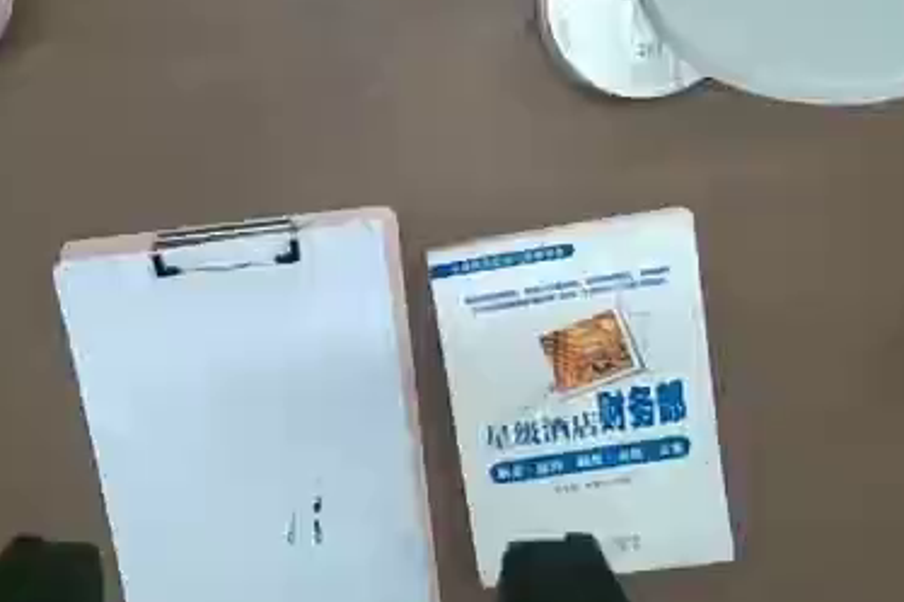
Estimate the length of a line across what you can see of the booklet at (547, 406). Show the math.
Actual size ≈ 16.9 cm
Opposite edges: (453, 420), (712, 383)
Size in pixels = √((712 - 453)² + (420 - 383)²) = 262 px
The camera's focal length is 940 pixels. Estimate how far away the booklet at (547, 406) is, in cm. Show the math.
Distance = focal length · actual size / size in pixels = 940 · 16.9 / 262 = 60.6 cm
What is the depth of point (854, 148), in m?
0.590
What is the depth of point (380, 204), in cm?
60.6
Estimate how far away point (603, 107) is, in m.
0.590
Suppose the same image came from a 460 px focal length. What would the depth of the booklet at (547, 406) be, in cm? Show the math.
Distance = focal length · actual size / size in pixels = 460 · 16.9 / 262 = 29.7 cm
